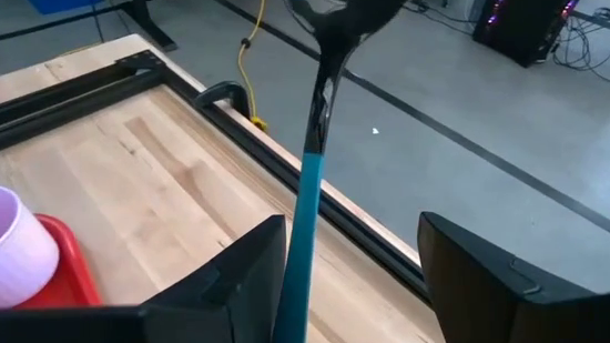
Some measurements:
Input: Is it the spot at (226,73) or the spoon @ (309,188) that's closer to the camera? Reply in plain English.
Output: That's the spoon @ (309,188).
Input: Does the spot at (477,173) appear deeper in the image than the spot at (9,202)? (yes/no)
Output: Yes
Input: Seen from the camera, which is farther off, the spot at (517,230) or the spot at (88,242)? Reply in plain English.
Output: The spot at (517,230) is further away.
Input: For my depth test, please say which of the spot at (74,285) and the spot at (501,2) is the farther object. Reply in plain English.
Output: The spot at (501,2) is the more distant one.
